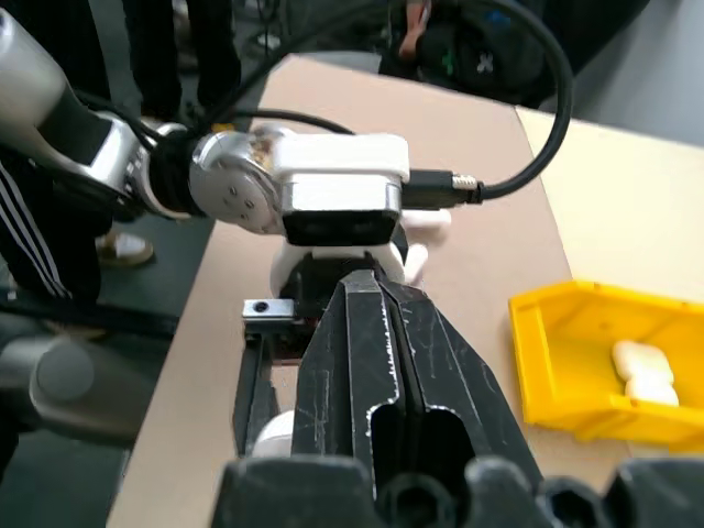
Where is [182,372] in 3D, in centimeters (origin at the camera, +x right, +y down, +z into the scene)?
(-12.3, 8.3, 32.3)

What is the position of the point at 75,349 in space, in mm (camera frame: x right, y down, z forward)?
(-275, 89, 435)

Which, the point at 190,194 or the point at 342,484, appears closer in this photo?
the point at 342,484

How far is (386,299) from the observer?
77mm

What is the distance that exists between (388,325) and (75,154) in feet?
0.985

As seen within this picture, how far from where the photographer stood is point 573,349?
0.396 m

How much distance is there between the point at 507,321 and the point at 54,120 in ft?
1.278

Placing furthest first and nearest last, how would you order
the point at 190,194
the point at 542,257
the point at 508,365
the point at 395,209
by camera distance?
1. the point at 542,257
2. the point at 508,365
3. the point at 190,194
4. the point at 395,209

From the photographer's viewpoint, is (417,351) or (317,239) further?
(317,239)

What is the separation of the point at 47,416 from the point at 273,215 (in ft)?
1.080

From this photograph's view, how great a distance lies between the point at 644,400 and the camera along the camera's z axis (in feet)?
0.975

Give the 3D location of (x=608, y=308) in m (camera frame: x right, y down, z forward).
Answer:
(0.225, 0.040, 0.366)

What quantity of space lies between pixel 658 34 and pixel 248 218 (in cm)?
108.8

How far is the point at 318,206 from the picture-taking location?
15.1cm

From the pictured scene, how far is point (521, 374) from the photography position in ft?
1.112

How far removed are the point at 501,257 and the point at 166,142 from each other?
342 mm

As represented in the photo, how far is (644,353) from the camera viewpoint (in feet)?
1.257

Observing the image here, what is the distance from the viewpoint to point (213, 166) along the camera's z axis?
10.22 inches

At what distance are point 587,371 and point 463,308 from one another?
0.122m

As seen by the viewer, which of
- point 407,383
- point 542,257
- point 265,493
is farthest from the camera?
point 542,257

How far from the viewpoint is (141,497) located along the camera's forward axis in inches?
10.72

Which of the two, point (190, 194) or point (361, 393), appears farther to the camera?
point (190, 194)

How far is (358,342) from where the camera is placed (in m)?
0.066
